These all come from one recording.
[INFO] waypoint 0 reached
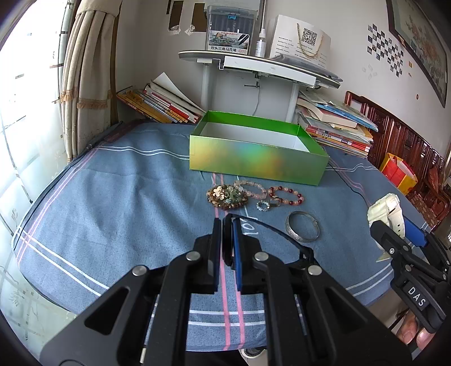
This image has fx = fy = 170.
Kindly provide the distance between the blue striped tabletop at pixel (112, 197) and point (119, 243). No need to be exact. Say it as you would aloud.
ten centimetres
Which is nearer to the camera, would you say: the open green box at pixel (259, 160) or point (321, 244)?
point (321, 244)
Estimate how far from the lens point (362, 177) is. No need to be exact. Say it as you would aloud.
forty centimetres
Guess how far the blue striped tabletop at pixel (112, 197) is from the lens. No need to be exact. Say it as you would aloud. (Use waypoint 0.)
twenty-five centimetres
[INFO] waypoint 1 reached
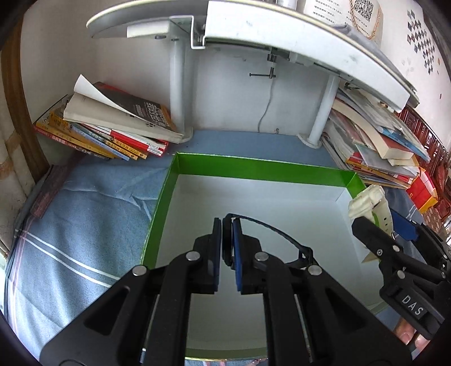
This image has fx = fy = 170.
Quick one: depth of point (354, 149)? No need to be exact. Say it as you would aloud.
twenty-nine centimetres
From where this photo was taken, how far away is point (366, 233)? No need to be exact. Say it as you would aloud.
ten centimetres
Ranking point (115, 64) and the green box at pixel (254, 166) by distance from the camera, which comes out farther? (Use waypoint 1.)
point (115, 64)
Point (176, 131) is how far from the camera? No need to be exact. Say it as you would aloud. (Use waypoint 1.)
thirty-two centimetres
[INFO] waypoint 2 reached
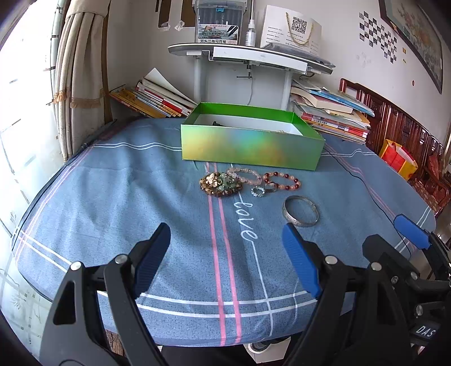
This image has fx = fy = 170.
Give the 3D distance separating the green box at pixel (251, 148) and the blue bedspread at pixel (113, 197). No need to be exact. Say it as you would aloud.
twenty-five centimetres
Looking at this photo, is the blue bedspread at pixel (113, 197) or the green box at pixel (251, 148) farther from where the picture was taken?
the green box
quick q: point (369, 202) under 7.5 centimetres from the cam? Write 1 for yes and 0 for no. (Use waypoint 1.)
0
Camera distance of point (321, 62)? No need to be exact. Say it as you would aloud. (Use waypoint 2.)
thirty-six centimetres
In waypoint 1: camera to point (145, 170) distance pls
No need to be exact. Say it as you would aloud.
twenty-seven centimetres
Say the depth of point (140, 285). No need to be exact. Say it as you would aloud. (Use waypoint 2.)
six centimetres
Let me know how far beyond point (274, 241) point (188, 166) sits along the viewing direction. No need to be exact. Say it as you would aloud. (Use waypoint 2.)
twelve centimetres
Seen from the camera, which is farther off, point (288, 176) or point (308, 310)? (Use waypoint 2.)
point (288, 176)
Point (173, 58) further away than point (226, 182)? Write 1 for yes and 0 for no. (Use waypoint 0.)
1
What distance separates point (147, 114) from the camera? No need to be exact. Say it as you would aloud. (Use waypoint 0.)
fifty-two centimetres
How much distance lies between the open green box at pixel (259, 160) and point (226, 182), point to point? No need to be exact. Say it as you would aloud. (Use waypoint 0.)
seven centimetres
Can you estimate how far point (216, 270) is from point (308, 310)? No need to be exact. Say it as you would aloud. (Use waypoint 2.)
eleven centimetres
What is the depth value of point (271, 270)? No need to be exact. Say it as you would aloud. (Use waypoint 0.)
six centimetres
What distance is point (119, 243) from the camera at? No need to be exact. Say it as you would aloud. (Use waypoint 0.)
eighteen centimetres
